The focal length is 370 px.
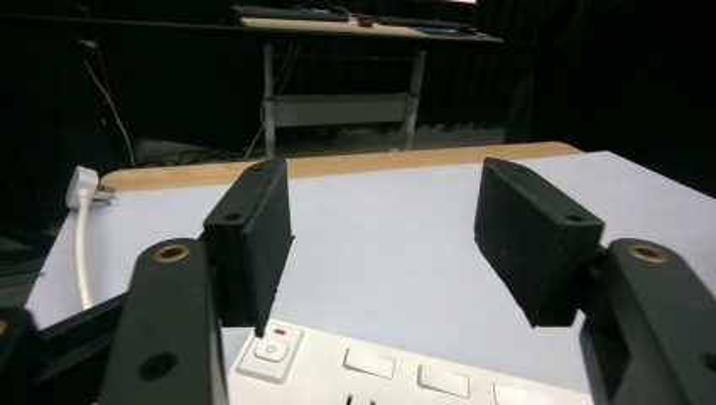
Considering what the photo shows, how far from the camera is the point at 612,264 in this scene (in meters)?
0.070

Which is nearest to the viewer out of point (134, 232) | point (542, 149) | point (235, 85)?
point (134, 232)

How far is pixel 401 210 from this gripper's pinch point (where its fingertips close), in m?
0.320

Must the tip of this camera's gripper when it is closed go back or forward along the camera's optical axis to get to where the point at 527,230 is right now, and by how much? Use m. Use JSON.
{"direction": "back", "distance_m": 0.025}

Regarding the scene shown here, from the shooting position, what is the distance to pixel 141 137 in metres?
2.000

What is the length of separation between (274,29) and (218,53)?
0.719 metres

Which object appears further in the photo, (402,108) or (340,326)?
(402,108)

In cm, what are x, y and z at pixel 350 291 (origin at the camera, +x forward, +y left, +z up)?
(30.7, 0.7, -7.4)

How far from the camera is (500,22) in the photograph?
8.077 ft

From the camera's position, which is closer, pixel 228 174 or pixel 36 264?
pixel 228 174

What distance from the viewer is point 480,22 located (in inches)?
95.48

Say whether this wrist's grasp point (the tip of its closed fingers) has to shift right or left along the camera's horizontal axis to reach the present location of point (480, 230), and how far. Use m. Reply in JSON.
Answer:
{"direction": "right", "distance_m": 0.028}

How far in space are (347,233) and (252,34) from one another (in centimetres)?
108.9

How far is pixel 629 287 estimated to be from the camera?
63 mm

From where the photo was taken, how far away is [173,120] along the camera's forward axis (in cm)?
195.2

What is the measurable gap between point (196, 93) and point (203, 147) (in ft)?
0.968

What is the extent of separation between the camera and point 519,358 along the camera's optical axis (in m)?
0.262

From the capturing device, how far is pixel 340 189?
1.507 ft

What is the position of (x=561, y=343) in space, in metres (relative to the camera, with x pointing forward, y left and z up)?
(0.277, -0.155, -0.107)

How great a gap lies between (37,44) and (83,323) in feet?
4.972

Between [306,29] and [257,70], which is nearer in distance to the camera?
[306,29]

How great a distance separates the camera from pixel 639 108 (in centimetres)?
116.3

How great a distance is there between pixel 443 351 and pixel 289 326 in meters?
0.111

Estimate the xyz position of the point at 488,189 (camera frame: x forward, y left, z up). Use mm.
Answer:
(105, -37, 4)

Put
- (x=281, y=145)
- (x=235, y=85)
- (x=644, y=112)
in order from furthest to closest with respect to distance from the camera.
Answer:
(x=281, y=145)
(x=235, y=85)
(x=644, y=112)

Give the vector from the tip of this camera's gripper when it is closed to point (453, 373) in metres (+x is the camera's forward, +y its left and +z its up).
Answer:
(0.111, -0.048, -0.102)

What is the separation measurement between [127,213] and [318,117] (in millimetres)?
1568
